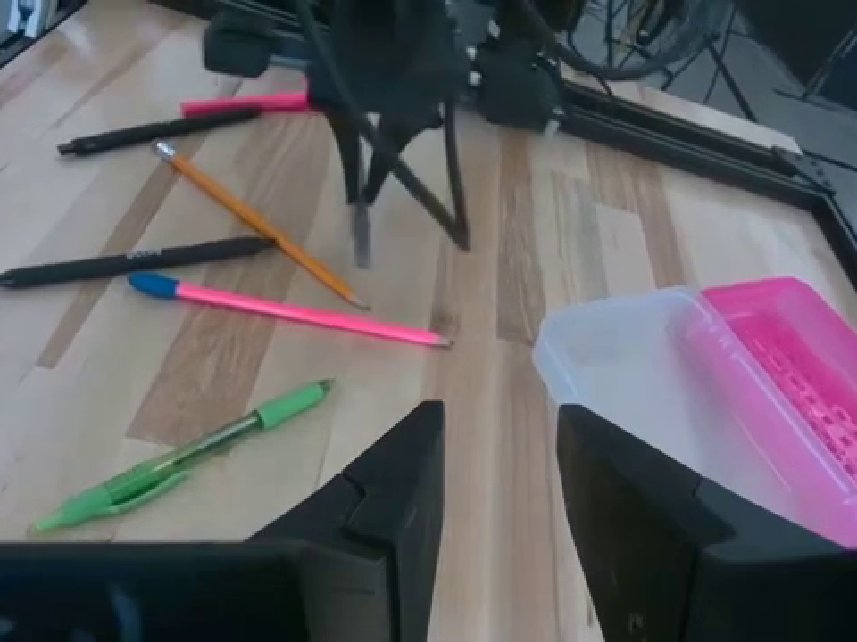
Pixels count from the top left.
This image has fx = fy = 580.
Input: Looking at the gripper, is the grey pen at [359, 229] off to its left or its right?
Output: left
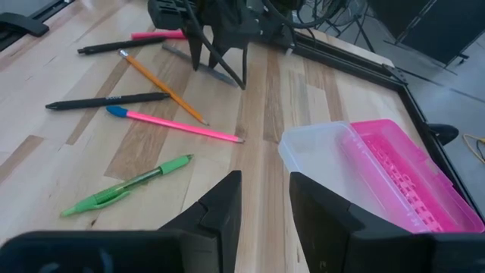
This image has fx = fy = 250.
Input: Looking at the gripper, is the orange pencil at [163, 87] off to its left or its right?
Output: left
